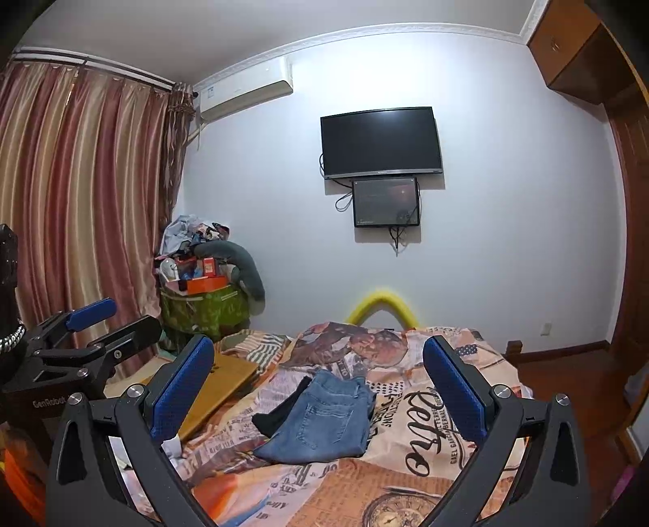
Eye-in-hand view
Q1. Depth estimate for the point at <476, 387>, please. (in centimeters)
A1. The camera is 7 cm from the point at <476, 387>.

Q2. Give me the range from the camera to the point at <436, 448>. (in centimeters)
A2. 35 cm from the camera.

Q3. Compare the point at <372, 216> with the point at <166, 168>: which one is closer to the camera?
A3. It looks like the point at <372, 216> is nearer.

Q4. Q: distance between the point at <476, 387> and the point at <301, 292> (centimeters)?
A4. 171 cm or so.

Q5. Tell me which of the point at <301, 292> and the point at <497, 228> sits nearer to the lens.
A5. Pretty sure it's the point at <497, 228>.

